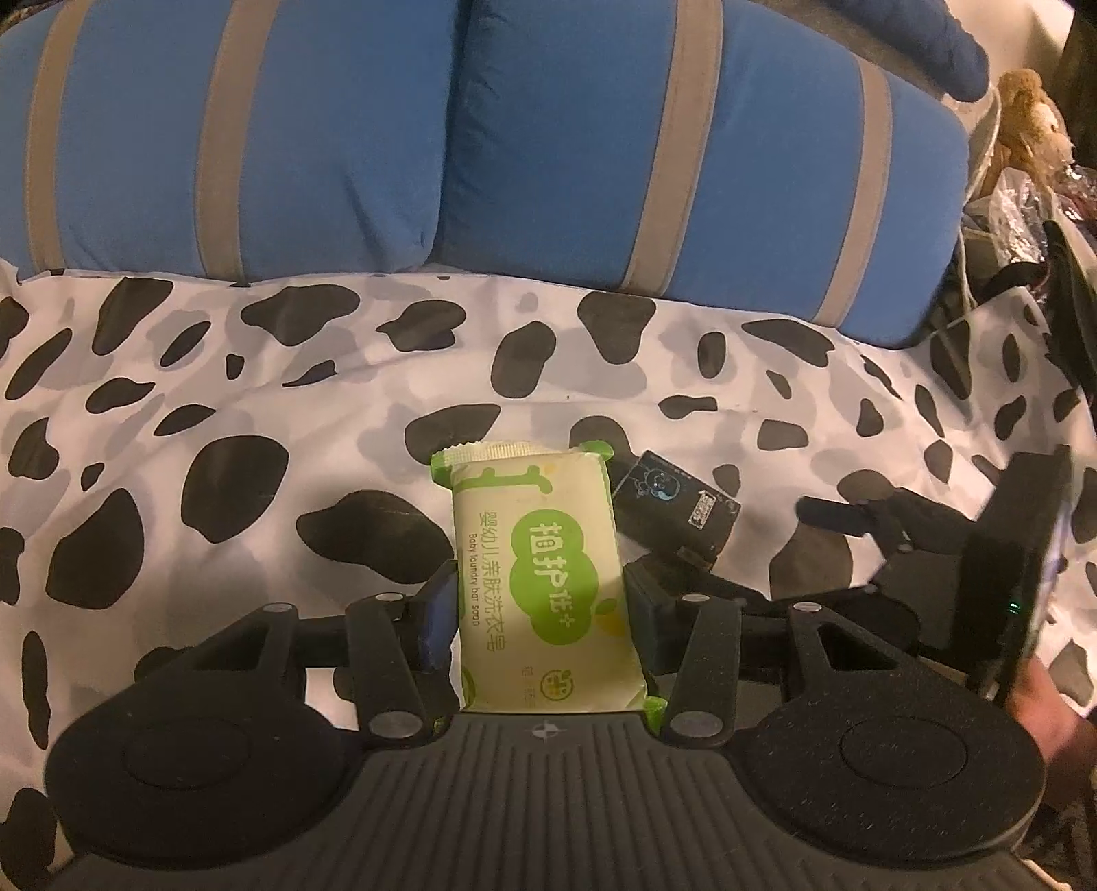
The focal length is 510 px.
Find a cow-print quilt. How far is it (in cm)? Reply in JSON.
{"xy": [211, 453], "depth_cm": 26.1}
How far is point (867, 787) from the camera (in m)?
0.04
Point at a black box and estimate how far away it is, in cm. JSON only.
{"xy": [664, 508], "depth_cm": 28.9}
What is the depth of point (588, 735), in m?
0.06
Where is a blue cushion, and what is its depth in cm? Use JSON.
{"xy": [561, 85], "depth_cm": 33.5}
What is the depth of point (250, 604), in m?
0.22
